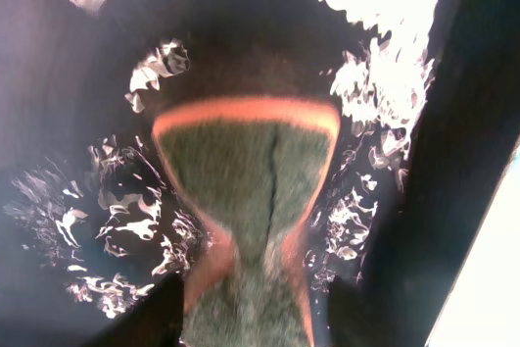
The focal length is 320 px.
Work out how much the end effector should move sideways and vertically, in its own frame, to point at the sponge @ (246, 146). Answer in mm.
left by 2, up by 43
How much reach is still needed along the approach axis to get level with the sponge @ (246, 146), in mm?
7
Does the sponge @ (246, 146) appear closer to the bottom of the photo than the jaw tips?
no
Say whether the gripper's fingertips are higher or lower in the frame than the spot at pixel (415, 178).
lower
